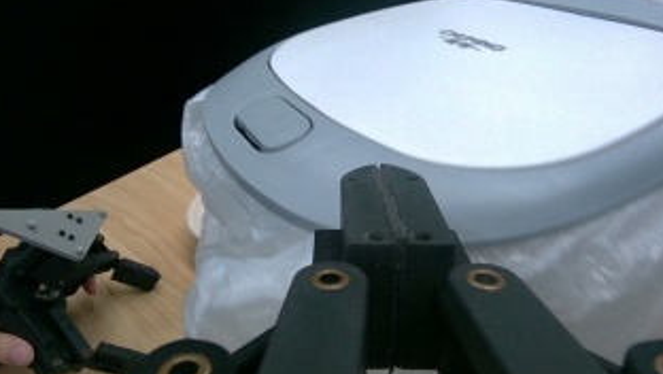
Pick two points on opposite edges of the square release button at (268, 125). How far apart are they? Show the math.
Real size ≈ 2.1 cm
Edge pixels: (247, 139), (293, 109)
Size in pixels = √((293 - 247)² + (139 - 109)²) = 55 px
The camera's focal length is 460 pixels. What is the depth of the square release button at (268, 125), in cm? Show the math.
Depth = focal length × real size / size in pixels = 460 × 2.1 / 55 = 17.6 cm
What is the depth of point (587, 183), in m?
0.121
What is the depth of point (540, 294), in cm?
11.2
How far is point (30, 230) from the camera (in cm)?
32.1
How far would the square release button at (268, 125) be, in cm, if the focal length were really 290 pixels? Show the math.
Depth = focal length × real size / size in pixels = 290 × 2.1 / 55 = 11.1 cm
